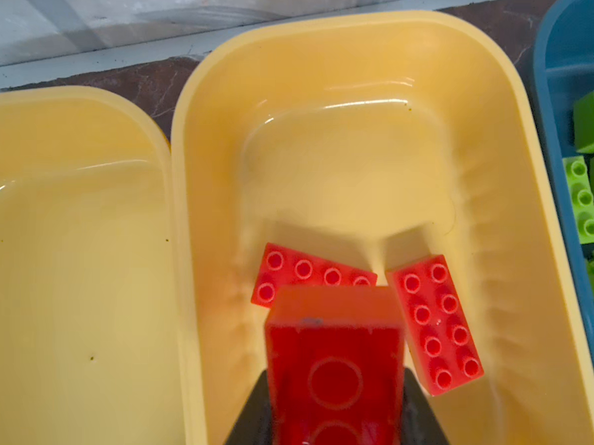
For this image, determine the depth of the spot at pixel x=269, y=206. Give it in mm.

208 mm

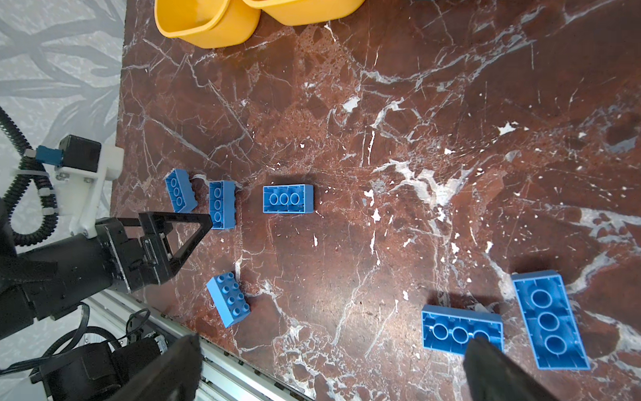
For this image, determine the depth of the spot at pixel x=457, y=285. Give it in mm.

253 mm

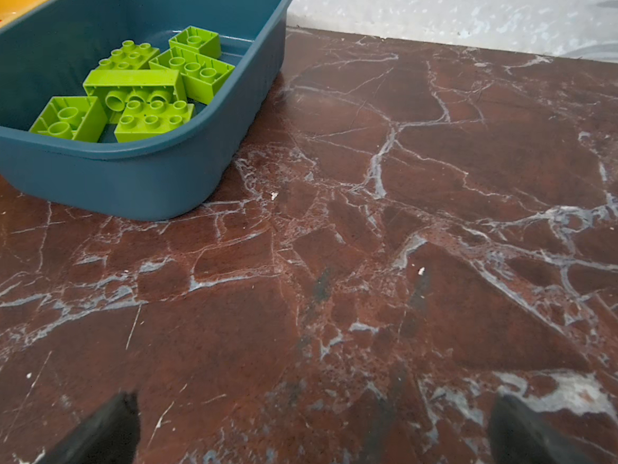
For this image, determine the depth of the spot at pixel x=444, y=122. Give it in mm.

290 mm

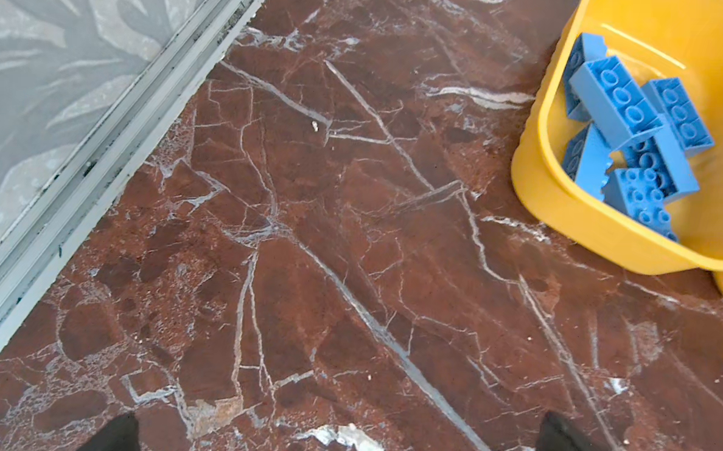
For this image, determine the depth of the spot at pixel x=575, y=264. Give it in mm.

326 mm

